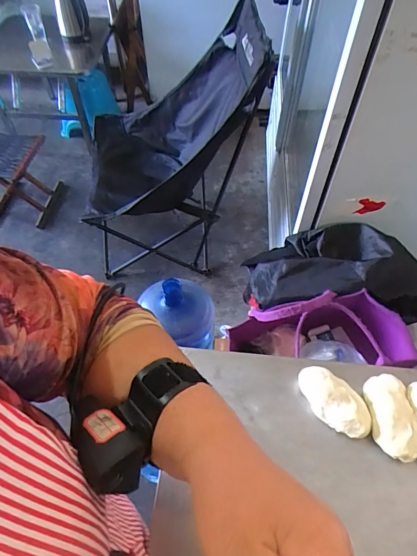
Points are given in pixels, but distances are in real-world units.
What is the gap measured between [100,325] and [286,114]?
1569mm

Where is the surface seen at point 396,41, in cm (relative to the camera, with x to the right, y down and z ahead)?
(32.5, -40.8, 65.0)

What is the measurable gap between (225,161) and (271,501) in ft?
6.340

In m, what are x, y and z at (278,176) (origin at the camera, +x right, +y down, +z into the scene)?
(0.294, -0.428, 1.592)

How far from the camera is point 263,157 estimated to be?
2116 mm

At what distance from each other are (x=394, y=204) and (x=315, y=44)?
0.756 meters

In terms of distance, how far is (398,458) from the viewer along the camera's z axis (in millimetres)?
454

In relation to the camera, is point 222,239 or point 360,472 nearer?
point 360,472

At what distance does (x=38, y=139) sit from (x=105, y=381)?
1.588 meters

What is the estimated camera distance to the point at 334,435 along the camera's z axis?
48.5 cm

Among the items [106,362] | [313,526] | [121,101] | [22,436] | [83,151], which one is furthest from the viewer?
[121,101]

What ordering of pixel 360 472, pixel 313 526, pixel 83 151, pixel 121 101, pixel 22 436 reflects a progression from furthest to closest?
1. pixel 121 101
2. pixel 83 151
3. pixel 360 472
4. pixel 22 436
5. pixel 313 526

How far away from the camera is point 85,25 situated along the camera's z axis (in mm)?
1546

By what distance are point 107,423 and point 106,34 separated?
2032 mm

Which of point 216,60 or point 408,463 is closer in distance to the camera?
point 408,463

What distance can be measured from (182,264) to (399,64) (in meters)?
1.035

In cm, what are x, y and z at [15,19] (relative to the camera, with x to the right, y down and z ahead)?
(-87.4, -116.9, 169.1)

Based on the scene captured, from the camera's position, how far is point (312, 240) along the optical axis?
3.186ft

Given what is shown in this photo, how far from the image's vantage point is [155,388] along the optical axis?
25.9 centimetres

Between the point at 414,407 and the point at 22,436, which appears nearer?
the point at 22,436

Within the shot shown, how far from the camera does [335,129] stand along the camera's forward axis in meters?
0.800

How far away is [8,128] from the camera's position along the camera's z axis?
190.4cm

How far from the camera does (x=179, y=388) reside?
25.7 centimetres
